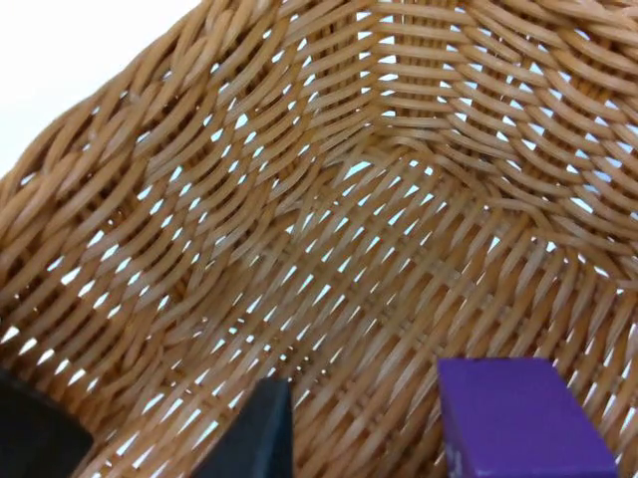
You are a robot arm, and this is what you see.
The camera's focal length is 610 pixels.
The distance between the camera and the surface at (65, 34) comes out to 44cm.
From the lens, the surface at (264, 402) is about 10cm away.
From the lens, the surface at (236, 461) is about 8cm away.
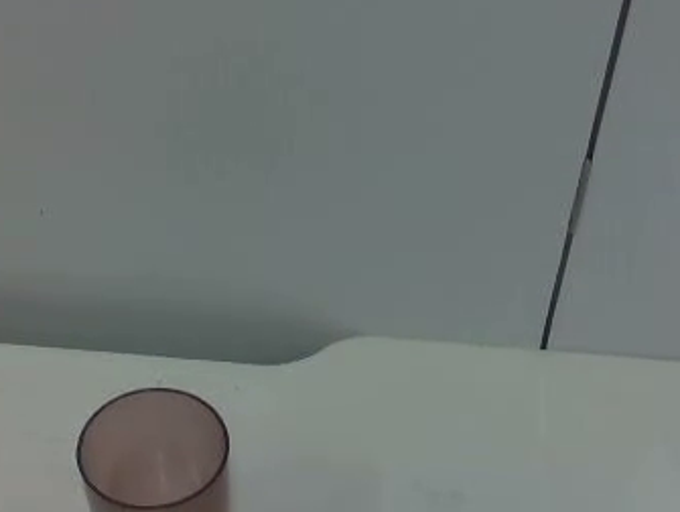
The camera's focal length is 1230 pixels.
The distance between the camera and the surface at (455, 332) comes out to 74cm.
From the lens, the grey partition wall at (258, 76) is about 62cm away.
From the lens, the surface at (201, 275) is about 73cm away.
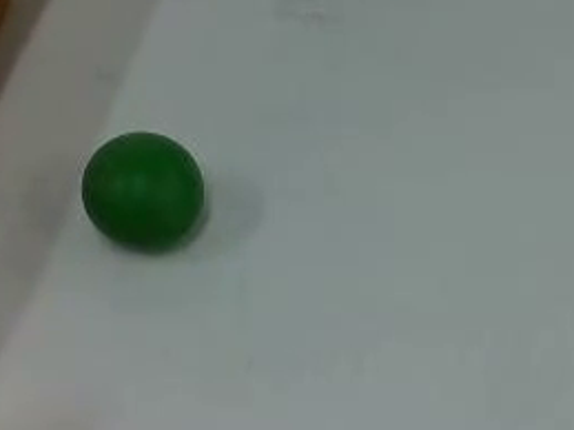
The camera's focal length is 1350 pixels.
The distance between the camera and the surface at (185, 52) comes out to 60cm.
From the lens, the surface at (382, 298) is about 50cm away.
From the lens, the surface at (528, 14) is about 60cm away.
